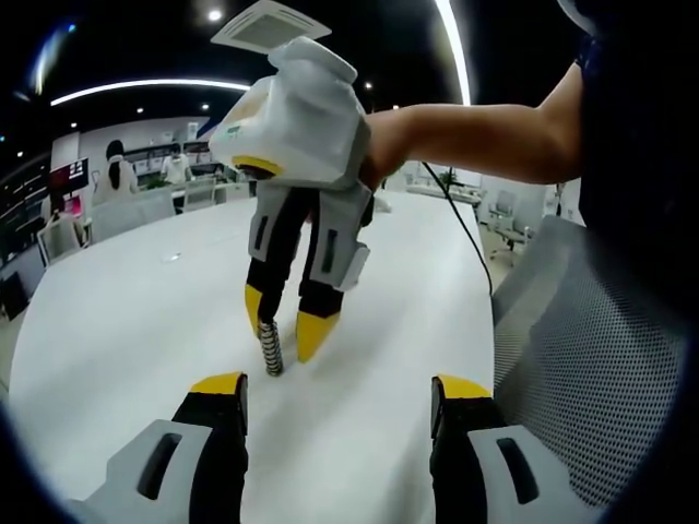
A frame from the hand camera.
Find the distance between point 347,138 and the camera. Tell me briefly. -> Close to 10.1 cm.
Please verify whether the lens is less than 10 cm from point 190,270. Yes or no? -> No.
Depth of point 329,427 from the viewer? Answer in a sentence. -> I'd estimate 14.1 cm.
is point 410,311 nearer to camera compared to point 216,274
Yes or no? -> Yes.
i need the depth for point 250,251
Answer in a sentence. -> It's roughly 16.6 cm from the lens.
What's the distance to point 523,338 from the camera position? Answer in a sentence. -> I'd estimate 21.2 cm.
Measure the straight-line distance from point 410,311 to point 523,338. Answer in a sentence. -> They're about 15.7 cm apart.
